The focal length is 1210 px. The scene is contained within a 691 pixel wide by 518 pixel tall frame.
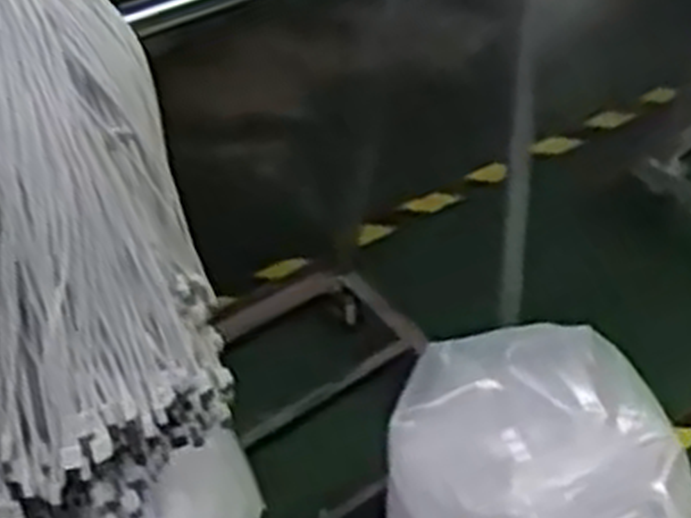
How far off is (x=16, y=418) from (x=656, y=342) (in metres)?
1.294

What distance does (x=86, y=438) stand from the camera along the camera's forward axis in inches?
36.64

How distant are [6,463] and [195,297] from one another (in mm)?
240

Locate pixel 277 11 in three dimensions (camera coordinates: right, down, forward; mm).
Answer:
(-145, -531, 2572)

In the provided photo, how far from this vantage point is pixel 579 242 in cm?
208.4

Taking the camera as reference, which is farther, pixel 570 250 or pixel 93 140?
pixel 570 250

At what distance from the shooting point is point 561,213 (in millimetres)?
2107

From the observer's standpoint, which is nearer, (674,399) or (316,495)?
(316,495)

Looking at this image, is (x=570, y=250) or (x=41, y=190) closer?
(x=41, y=190)

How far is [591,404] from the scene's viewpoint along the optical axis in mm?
1373

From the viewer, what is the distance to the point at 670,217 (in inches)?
82.35

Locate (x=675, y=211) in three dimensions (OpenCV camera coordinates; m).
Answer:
(0.579, -0.083, 2.096)

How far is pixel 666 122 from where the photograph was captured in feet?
7.200

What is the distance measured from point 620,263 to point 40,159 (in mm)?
1350

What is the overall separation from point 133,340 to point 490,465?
19.49 inches

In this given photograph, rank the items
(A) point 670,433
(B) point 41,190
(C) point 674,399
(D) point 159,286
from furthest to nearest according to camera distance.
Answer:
(C) point 674,399 → (A) point 670,433 → (D) point 159,286 → (B) point 41,190

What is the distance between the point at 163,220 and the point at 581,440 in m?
0.560

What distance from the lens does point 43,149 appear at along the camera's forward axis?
0.914m

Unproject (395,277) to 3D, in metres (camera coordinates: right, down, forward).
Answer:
(0.090, 0.033, 2.164)

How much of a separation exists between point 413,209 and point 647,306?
1.557ft

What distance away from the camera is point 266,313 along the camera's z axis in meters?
1.846

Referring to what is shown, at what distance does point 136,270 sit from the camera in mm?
985

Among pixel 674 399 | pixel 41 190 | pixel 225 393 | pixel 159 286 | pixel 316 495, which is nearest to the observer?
pixel 41 190
